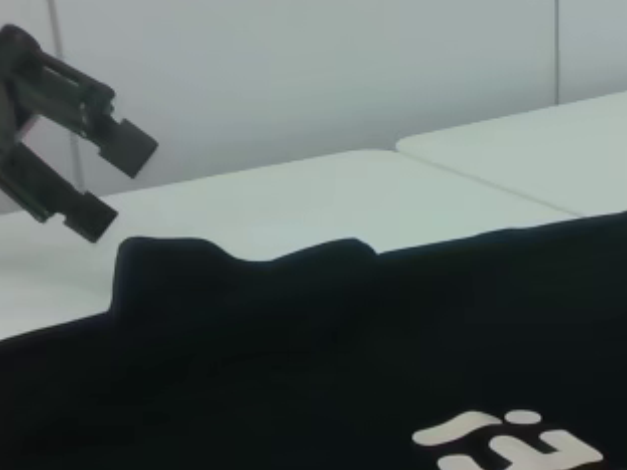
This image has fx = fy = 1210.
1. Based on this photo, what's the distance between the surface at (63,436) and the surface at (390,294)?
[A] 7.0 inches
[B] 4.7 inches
[A] 7.0 inches
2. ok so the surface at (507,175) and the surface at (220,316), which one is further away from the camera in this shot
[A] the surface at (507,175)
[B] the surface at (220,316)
[A] the surface at (507,175)
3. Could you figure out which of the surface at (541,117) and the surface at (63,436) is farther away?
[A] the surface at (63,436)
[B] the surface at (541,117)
[B] the surface at (541,117)
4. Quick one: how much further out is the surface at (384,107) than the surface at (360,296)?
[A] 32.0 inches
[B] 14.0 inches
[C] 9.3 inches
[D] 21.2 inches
[B] 14.0 inches
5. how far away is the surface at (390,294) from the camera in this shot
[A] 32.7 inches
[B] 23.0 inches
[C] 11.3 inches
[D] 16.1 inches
[B] 23.0 inches
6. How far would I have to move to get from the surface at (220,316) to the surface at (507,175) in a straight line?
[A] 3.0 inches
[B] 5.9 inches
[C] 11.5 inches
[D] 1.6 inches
[C] 11.5 inches
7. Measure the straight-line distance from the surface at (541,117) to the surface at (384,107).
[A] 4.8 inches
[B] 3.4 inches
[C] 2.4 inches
[A] 4.8 inches
